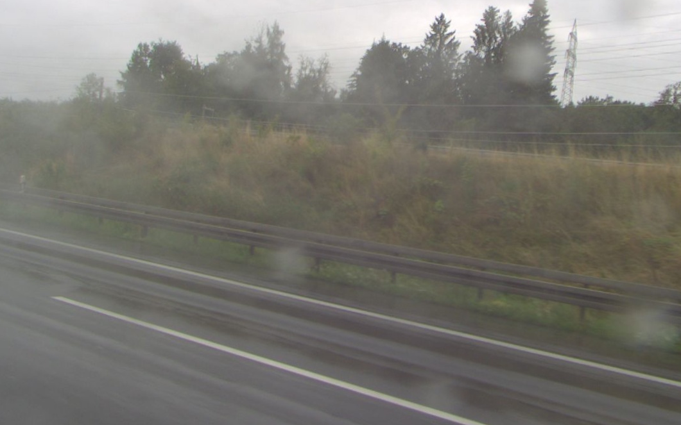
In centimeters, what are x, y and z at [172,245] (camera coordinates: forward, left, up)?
(1638, 429, -81)

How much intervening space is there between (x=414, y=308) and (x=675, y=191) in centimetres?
900

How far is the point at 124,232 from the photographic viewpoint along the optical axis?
17.7m

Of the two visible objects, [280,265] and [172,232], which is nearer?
[280,265]

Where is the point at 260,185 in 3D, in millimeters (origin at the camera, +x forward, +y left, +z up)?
(22219, 2803, 904)

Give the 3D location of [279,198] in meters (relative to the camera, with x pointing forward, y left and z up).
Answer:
(21.30, 2.04, 0.46)

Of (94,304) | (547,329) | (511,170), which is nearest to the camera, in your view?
(94,304)

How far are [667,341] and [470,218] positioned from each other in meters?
7.96

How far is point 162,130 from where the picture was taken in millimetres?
30087

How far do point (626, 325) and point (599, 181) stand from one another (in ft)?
26.3

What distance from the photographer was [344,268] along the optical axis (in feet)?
46.7

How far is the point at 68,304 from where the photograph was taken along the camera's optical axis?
7625 millimetres

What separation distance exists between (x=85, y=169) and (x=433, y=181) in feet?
52.9

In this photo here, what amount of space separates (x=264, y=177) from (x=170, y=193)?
11.6ft

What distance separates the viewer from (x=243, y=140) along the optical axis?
88.4ft

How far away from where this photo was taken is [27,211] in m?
20.4

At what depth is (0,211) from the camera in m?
20.8

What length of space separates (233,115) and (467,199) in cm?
1269

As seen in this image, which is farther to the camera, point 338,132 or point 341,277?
point 338,132

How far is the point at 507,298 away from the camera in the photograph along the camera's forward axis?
486 inches

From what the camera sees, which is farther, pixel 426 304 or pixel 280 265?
pixel 280 265

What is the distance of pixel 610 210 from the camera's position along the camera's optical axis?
53.7 feet

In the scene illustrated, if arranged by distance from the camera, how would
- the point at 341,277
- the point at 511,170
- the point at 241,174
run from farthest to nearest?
the point at 241,174, the point at 511,170, the point at 341,277
